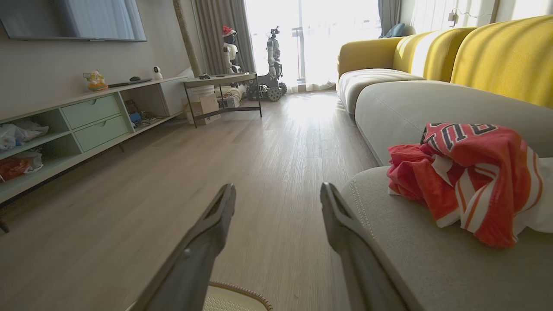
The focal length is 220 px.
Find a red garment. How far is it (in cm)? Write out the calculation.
Position in the image: (467, 173)
Edges: (445, 226), (482, 124)
Size in the image = √((482 − 445)² + (226 − 124)²) = 109 px
Actual size ≈ 14.1 cm
Distance from the camera = focal length × actual size ÷ size in the image = 220 × 14.1 ÷ 109 = 28.5 cm
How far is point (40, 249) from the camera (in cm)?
87.2
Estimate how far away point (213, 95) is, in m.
2.521
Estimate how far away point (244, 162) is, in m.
1.413
